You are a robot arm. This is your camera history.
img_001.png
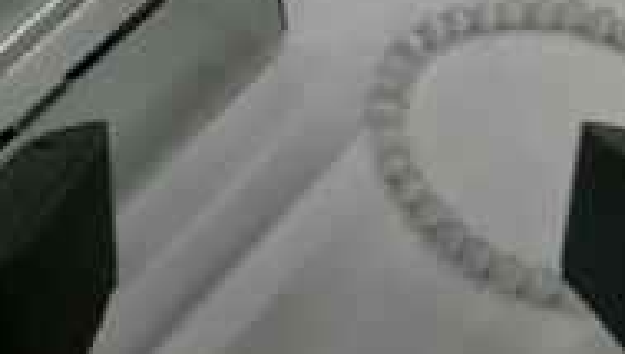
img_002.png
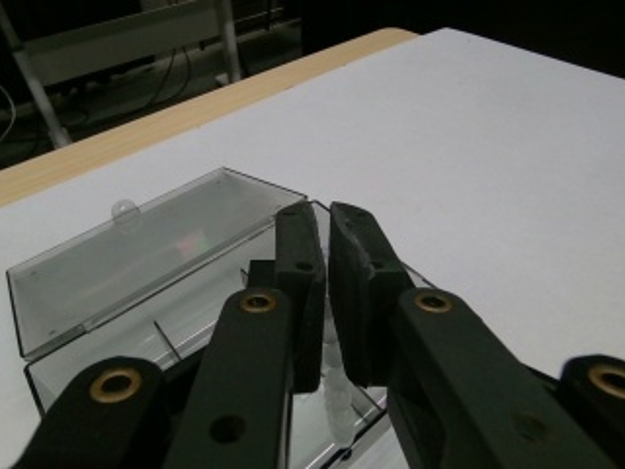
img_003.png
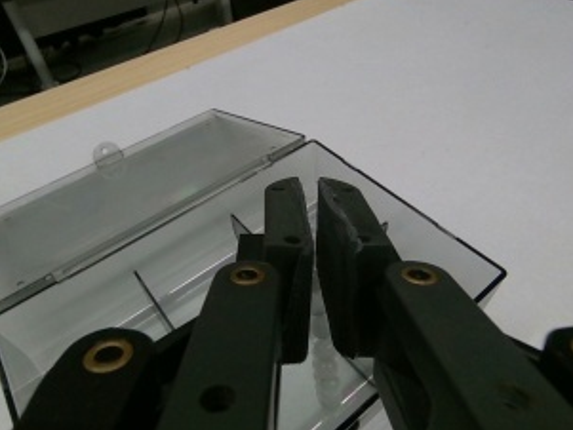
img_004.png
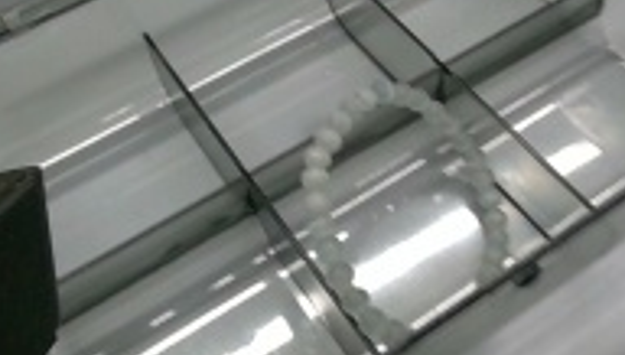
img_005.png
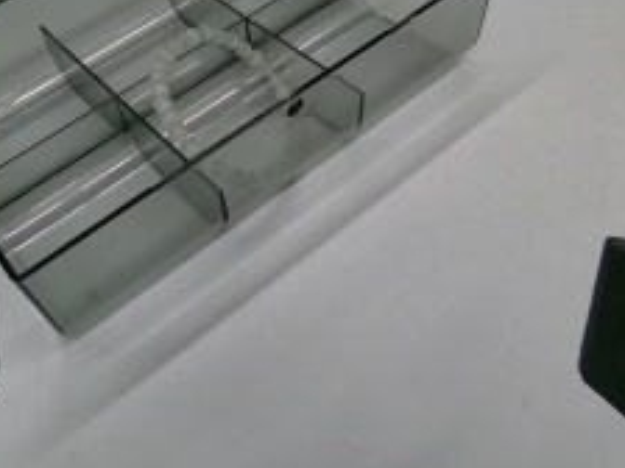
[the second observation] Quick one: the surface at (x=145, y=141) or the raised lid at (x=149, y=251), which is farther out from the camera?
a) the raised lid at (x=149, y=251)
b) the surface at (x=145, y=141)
b
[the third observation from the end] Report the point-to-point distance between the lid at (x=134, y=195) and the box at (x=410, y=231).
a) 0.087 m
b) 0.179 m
b
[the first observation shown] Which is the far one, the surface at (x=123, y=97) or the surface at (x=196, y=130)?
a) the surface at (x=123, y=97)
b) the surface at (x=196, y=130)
b
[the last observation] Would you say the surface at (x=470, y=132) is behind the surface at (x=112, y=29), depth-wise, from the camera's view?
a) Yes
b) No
b
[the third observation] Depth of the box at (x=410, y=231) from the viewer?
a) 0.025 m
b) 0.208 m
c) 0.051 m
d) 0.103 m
b
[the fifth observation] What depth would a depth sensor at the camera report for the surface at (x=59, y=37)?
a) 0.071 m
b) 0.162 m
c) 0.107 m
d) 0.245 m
d
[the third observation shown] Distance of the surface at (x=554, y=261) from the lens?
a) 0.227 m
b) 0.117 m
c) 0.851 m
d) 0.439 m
a
